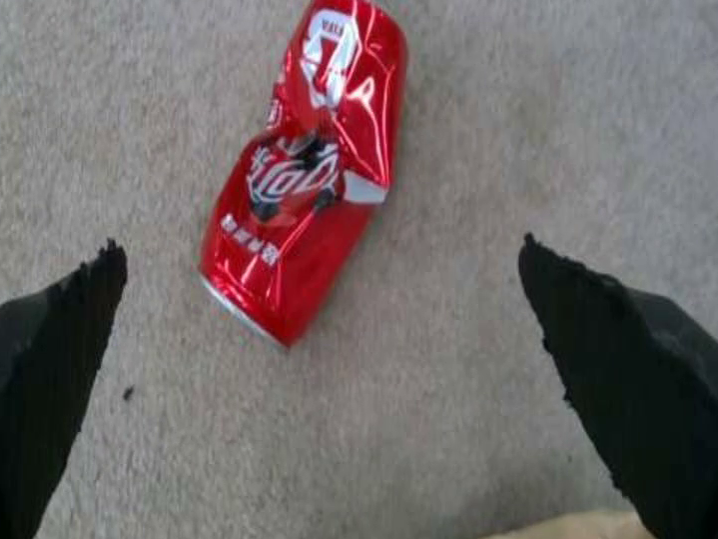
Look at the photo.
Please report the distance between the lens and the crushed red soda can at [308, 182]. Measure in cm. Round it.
~21 cm
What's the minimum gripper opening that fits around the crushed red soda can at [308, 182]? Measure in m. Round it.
~0.06 m
